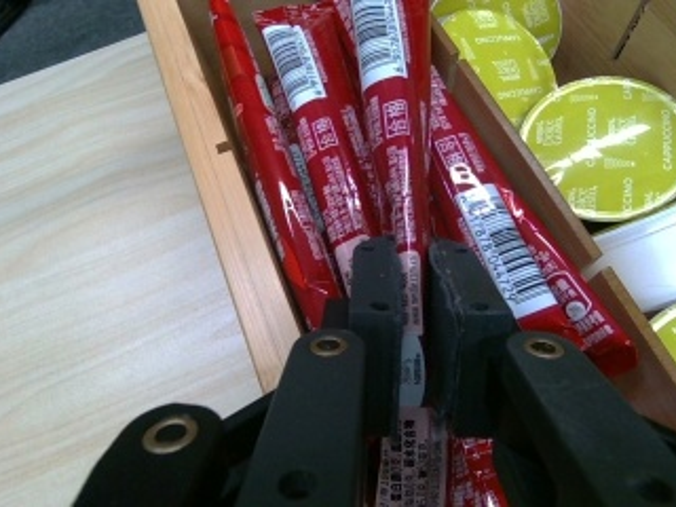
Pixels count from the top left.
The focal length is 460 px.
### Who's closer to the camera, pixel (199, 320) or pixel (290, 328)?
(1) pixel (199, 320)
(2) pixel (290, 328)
(2) pixel (290, 328)

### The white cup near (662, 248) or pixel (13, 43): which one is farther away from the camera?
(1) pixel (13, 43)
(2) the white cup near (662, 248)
(1) pixel (13, 43)

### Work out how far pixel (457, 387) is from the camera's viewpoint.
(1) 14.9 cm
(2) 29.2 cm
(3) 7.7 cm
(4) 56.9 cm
(3) 7.7 cm

